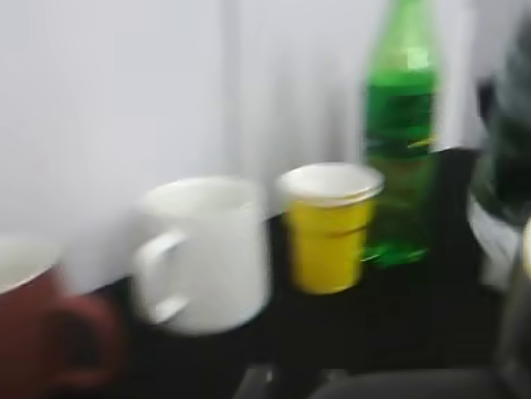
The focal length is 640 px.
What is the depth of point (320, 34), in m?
0.760
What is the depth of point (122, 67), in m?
0.538
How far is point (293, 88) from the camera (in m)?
0.739
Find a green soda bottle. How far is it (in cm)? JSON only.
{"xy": [403, 83], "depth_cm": 53.0}
